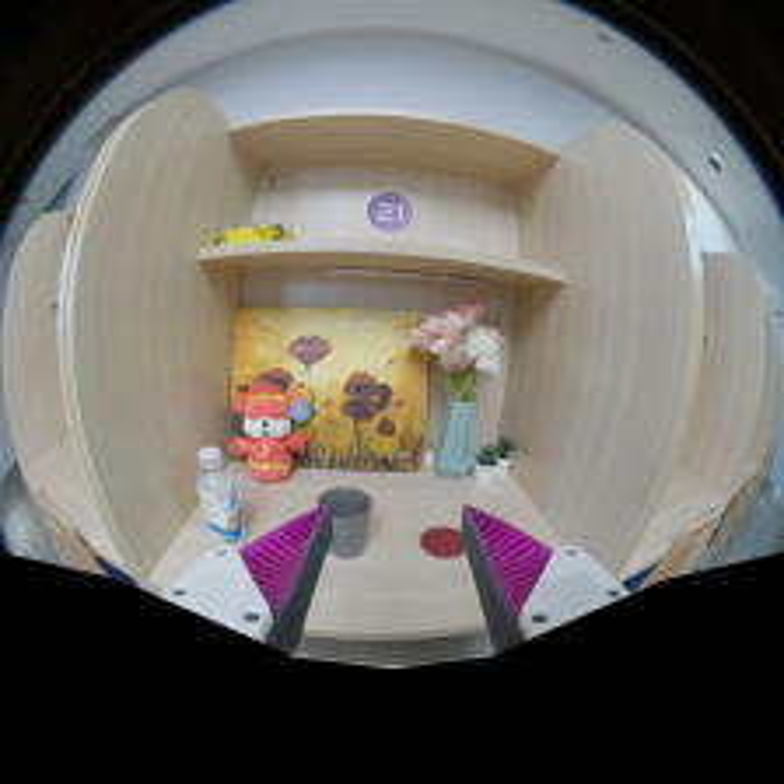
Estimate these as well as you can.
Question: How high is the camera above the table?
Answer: 0.393 m

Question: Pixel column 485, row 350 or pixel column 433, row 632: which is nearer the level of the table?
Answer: pixel column 433, row 632

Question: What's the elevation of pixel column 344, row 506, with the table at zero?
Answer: 0.070 m

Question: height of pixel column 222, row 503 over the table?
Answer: 0.104 m

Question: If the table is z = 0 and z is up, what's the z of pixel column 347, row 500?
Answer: 0.082 m

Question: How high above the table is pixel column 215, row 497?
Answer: 0.116 m

